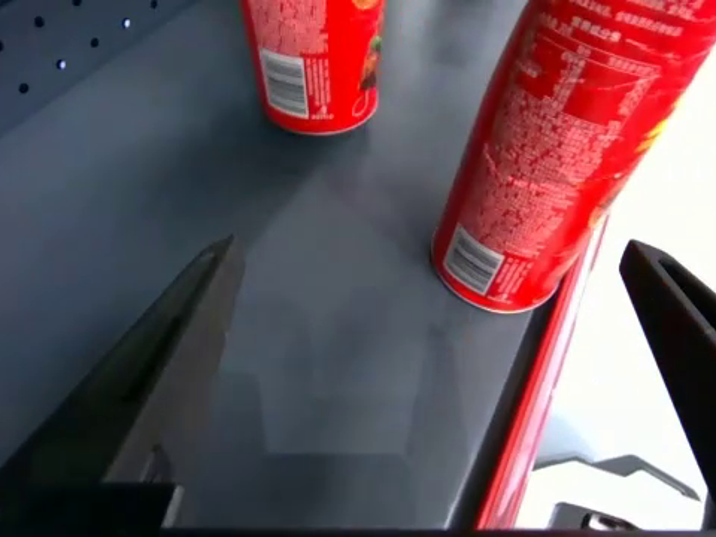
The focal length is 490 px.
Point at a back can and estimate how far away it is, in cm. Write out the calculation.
Position in the image: (311, 67)
Edges: (255, 67), (378, 67)
Span in pixels = 378 - 255 = 123 px
Actual span: about 5.9 cm
Distance = focal length * actual span / span in pixels = 490 * 5.9 / 123 = 23.5 cm
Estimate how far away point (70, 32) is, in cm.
26.8
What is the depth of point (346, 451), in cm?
18.9
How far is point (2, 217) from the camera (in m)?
0.231
